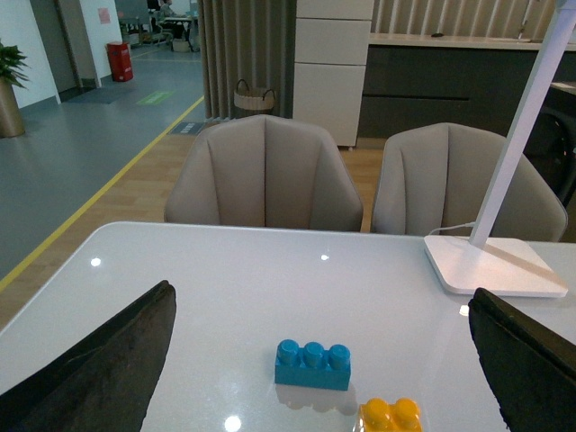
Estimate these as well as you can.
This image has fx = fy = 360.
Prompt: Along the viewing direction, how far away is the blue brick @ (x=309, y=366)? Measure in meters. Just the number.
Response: 0.443

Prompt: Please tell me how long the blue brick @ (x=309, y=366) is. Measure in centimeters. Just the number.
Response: 9.4

